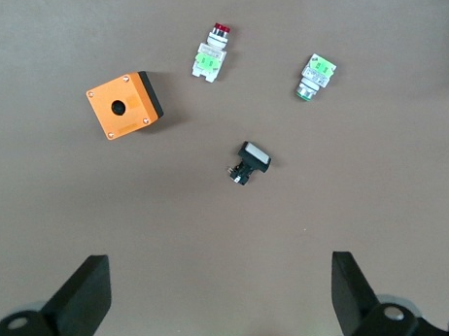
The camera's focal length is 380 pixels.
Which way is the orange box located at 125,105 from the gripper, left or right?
Left

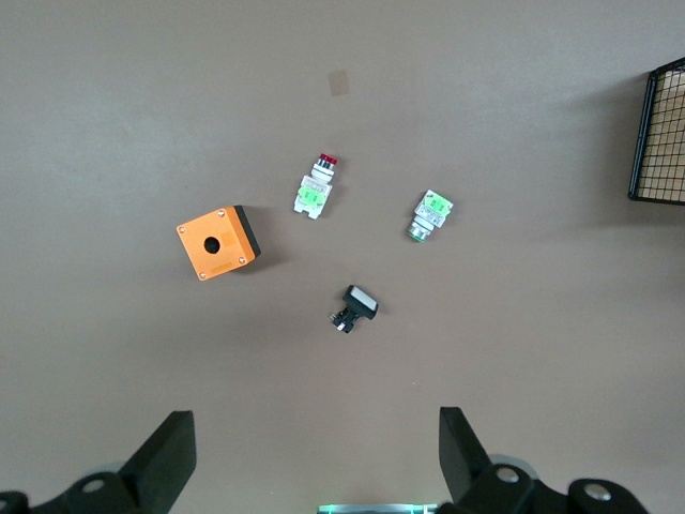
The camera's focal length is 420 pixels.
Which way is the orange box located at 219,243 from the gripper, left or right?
Left

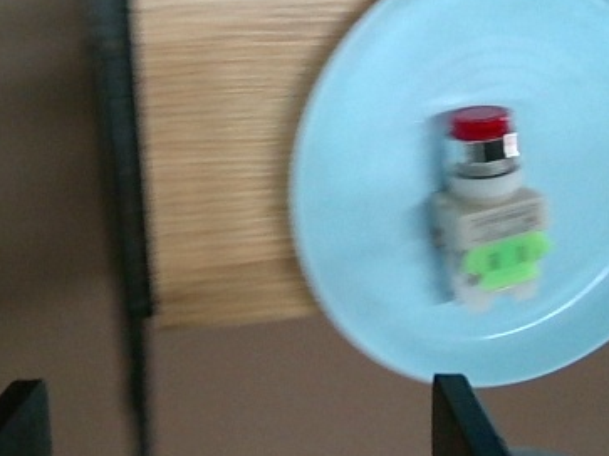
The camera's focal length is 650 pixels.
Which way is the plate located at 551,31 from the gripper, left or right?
Right

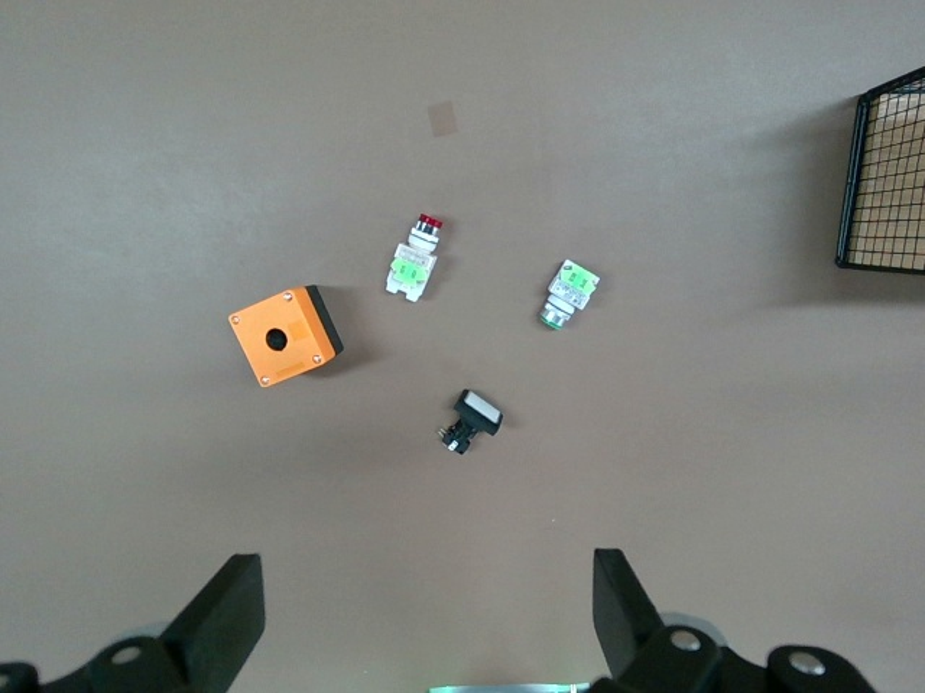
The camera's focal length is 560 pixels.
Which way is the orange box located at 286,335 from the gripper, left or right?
Left

